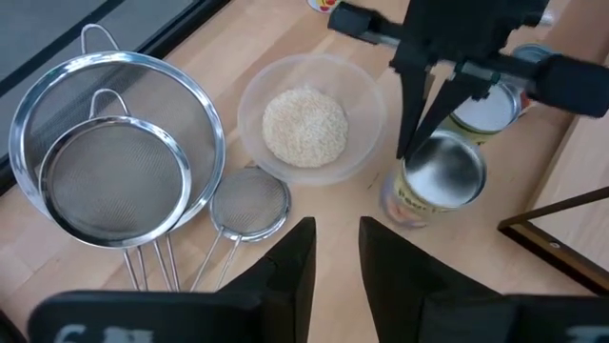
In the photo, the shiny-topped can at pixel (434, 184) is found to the right of the gripper.
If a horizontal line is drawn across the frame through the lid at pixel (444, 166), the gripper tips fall below it.
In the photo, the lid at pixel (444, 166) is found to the right of the gripper.
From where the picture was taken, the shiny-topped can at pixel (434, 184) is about 24.3 centimetres away.
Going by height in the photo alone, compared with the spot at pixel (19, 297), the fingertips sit higher.
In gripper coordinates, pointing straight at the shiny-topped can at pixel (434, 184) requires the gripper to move down.
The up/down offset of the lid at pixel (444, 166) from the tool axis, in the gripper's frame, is 2.3 centimetres down.
